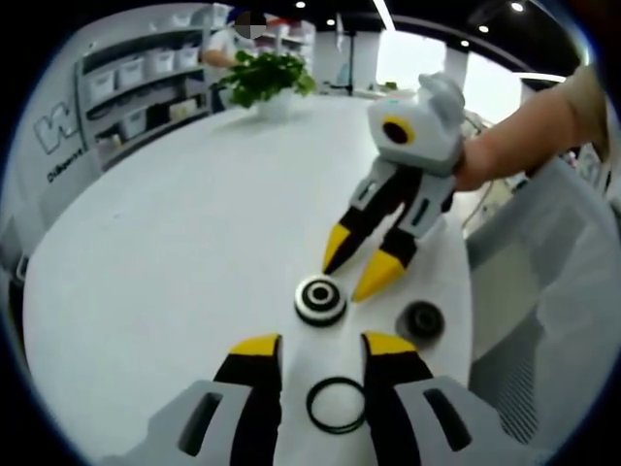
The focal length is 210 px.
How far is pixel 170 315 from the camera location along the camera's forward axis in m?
0.15

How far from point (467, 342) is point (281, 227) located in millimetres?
242

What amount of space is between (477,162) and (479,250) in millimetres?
134

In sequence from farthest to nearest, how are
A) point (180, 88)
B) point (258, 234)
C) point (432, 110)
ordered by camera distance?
point (180, 88), point (258, 234), point (432, 110)

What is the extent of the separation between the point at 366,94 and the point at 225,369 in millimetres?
3568

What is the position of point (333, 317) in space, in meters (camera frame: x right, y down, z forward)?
(0.012, 0.062, 0.154)

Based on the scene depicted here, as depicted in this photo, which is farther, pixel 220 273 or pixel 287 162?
pixel 287 162

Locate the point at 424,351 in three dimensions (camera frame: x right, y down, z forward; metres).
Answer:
(0.092, 0.097, 0.141)

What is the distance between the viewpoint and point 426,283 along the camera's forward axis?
0.19 metres

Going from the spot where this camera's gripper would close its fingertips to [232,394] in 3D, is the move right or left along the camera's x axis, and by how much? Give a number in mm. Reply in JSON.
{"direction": "left", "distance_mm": 34}

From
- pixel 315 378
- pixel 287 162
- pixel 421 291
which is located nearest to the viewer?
pixel 315 378

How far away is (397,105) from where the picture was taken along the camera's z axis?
119 millimetres

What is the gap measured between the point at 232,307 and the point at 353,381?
12.2 cm

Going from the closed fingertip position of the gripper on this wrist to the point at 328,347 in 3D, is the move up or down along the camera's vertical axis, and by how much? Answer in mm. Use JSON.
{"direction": "down", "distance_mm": 28}

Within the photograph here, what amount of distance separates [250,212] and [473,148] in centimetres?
28.6

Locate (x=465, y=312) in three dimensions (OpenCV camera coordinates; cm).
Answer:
(15.3, 7.6, 16.4)

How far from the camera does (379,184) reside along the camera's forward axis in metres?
0.18

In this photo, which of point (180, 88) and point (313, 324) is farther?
point (180, 88)

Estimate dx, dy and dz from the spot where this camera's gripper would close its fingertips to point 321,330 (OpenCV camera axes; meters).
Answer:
(0.000, 0.017, 0.044)

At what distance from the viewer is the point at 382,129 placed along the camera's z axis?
0.14m

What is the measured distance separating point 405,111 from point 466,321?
199 millimetres

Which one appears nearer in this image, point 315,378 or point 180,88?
point 315,378

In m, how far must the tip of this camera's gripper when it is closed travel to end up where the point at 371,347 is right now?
0.04

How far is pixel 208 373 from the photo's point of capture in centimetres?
12.3

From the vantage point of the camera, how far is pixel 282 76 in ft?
1.75

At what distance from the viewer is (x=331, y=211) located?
10.70 inches

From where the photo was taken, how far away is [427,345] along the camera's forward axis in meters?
0.13
